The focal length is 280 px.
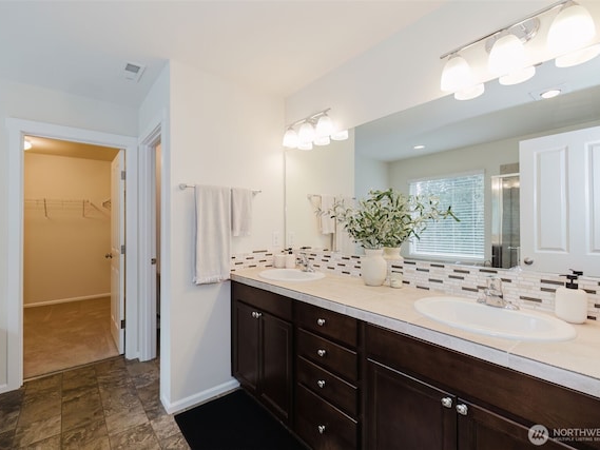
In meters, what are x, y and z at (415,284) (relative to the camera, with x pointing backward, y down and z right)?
(-1.71, 0.35, 0.68)

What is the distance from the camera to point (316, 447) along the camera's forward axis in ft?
4.85

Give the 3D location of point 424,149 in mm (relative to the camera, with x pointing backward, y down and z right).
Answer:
(-1706, -448, 728)

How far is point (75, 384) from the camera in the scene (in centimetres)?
221

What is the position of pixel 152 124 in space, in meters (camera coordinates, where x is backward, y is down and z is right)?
(-2.25, -0.81, -1.21)

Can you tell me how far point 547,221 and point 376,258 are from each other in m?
0.79

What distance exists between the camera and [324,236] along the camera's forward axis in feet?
7.44

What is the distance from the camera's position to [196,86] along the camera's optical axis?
205cm

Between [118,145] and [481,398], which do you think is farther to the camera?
[118,145]

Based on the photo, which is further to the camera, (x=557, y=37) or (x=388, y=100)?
(x=388, y=100)

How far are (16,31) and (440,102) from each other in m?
2.50

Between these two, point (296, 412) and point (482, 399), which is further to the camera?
point (296, 412)

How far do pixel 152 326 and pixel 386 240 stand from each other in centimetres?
231

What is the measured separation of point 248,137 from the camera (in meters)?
2.34

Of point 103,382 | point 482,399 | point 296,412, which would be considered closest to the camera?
point 482,399

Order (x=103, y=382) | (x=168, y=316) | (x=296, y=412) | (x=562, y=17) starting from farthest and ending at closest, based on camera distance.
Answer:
(x=103, y=382) > (x=168, y=316) > (x=296, y=412) > (x=562, y=17)

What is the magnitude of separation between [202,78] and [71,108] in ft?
4.34

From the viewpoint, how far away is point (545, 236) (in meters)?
1.29

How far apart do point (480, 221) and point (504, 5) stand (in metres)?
1.02

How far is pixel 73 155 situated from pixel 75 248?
5.00 ft

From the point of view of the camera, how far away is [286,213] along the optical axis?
255cm

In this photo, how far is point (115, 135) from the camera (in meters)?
2.59

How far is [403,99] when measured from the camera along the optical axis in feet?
5.74
